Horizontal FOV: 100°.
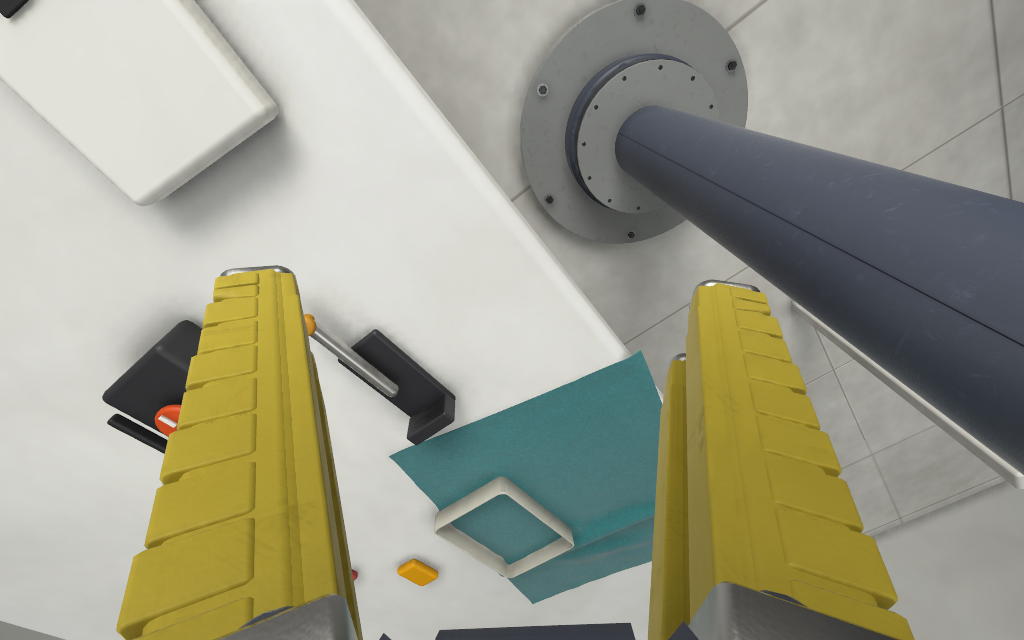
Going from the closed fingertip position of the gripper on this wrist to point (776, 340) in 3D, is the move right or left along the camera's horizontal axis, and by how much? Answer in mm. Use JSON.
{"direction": "right", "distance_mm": 71}

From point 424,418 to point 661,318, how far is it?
1.044 meters

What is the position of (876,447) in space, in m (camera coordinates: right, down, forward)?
(1.507, 0.527, 1.784)

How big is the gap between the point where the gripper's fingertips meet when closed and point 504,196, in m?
0.293

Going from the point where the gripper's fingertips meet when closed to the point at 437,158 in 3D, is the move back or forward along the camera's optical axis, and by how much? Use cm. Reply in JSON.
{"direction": "forward", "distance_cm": 23.0}

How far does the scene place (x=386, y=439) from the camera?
0.547 metres

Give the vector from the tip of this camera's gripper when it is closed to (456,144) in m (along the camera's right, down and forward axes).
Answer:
(-0.044, -0.156, 0.231)

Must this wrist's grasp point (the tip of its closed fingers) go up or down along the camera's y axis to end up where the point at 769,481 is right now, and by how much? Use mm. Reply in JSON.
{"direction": "down", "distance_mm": 24}

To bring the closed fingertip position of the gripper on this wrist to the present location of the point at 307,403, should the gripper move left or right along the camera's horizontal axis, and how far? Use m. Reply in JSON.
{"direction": "left", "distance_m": 0.035}

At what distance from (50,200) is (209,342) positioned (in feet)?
1.451

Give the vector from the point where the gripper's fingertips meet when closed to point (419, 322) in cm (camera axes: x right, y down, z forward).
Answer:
(-9.5, 0.0, 31.5)

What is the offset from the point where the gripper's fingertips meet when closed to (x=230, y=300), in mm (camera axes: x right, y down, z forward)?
(-66, -8, -39)

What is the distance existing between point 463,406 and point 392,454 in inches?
4.78

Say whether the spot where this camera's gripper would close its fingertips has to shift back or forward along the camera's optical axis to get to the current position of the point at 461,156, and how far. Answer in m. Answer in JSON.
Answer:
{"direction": "forward", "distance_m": 0.234}

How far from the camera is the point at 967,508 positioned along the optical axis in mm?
2006

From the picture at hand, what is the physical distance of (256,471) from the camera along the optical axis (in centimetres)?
6.8

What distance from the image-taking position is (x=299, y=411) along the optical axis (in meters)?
0.081

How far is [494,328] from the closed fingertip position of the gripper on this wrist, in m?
0.327

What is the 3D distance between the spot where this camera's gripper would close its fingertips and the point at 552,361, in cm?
36.3

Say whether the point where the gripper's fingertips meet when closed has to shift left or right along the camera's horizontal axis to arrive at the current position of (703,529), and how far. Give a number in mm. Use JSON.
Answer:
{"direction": "right", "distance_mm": 35}
